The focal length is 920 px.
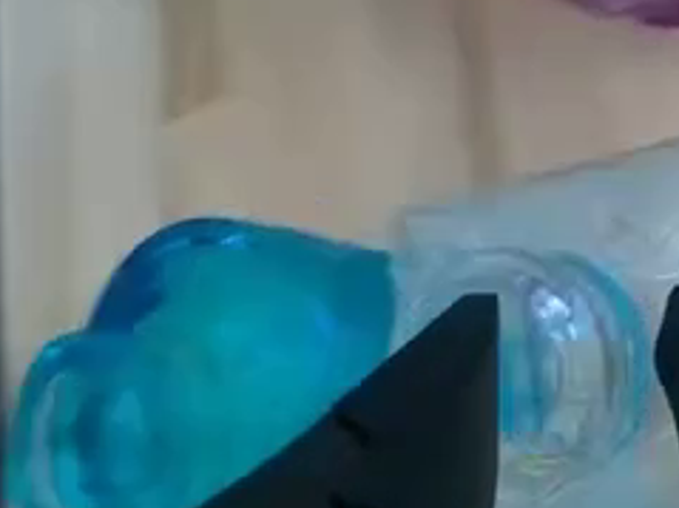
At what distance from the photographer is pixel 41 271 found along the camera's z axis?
319mm

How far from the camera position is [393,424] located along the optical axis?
73 mm

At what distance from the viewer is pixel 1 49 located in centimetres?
34.1

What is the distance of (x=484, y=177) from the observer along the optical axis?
20.2 centimetres

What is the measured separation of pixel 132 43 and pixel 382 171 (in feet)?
0.36

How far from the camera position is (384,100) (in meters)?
0.22

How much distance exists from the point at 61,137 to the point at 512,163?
172 mm

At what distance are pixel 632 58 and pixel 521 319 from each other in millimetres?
78

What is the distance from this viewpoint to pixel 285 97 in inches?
9.66

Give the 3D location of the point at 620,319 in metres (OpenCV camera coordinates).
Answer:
(0.039, 0.009, 0.124)

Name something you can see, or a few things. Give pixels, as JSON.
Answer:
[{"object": "clear vase", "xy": [580, 356]}]

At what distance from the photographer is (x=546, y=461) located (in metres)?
0.12

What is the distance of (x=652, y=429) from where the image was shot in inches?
4.81

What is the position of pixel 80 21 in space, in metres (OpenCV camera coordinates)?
(-0.081, -0.075, 0.310)
